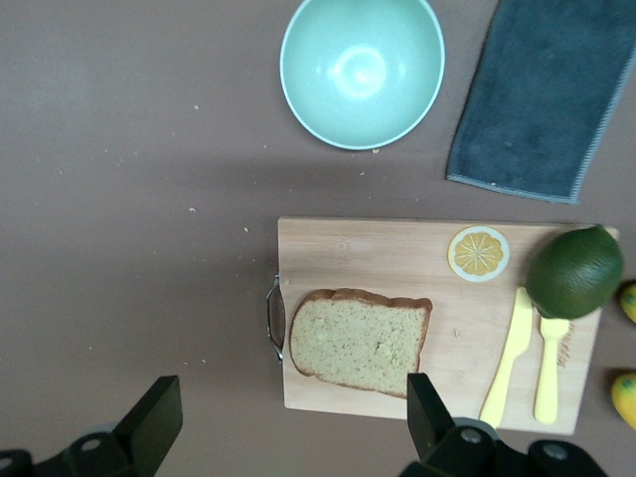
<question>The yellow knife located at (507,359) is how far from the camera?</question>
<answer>It's roughly 40.6 cm from the lens.</answer>
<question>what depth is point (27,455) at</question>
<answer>Roughly 9.9 cm from the viewpoint.</answer>
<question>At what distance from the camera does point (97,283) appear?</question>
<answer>46.9 cm or so.</answer>
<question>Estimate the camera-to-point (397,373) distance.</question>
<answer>Approximately 41.6 cm.</answer>
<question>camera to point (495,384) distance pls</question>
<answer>I'd estimate 41.5 cm.</answer>
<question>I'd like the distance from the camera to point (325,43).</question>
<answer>It's 34.0 cm away.</answer>
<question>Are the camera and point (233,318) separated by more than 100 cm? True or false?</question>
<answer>False</answer>
